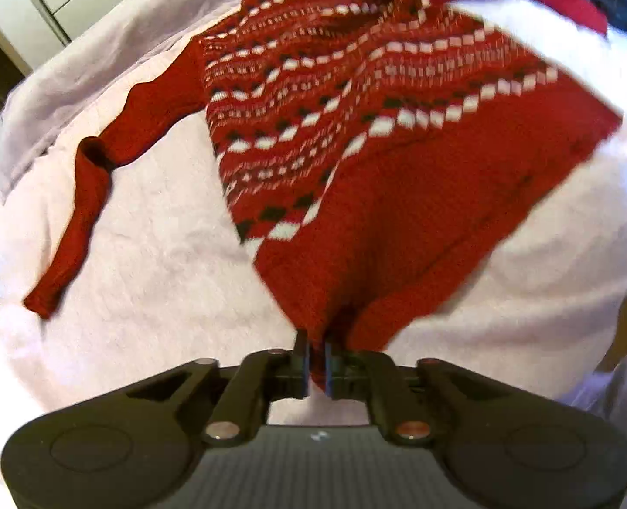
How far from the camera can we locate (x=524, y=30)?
34.6 cm

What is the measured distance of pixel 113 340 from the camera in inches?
10.16

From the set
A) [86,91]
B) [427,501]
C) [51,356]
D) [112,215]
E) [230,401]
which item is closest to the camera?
[427,501]

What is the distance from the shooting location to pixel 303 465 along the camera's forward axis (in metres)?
0.05

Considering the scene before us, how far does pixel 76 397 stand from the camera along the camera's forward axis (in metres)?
0.23

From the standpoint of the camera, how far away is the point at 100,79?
454mm

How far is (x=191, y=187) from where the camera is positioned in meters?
0.32

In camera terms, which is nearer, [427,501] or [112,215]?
[427,501]

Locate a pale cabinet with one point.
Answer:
(33, 6)

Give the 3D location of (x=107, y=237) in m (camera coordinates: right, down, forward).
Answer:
(-0.240, -0.022, 0.326)

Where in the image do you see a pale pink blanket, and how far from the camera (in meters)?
(150, 264), 0.287 meters

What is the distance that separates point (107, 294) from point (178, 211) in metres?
0.12

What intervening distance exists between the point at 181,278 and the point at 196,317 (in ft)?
0.14

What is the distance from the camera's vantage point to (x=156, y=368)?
0.24m

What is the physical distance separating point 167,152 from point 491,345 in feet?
1.27

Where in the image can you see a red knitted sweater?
(394, 164)

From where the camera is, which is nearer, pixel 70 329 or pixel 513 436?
pixel 513 436

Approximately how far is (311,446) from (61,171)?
0.59m

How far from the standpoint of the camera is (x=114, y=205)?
34.8 centimetres

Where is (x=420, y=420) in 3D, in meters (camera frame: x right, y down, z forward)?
(0.024, 0.037, 0.063)
